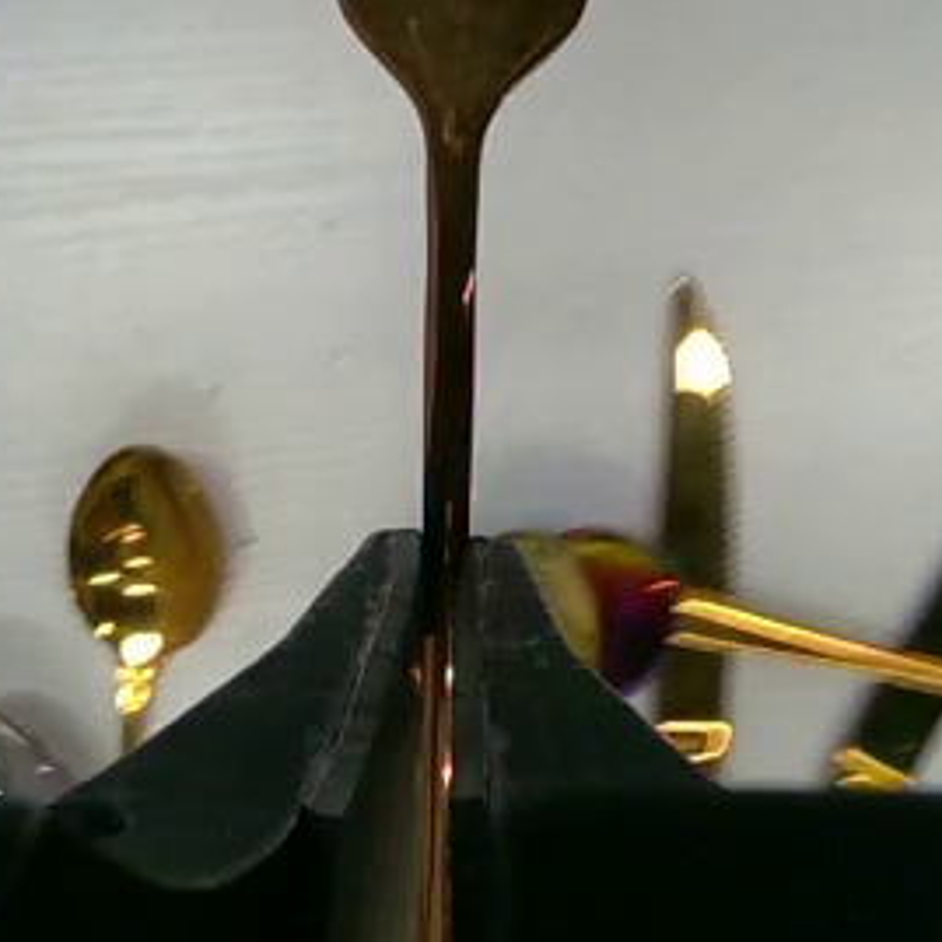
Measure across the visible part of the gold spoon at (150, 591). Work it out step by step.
Physical size ≈ 3.2 cm
Opposite edges: (82, 614), (222, 568)
Apparent size = √((222 - 82)² + (614 - 568)²) = 147 px
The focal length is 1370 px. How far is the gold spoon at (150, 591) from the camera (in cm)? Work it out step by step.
Distance = focal length × physical size / apparent size = 1370 × 3.2 / 147 = 29.8 cm
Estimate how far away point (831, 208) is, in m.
0.32
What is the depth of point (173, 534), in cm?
29.2
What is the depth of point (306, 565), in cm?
31.5
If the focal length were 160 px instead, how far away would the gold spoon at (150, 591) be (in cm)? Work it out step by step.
Distance = focal length × physical size / apparent size = 160 × 3.2 / 147 = 3.5 cm
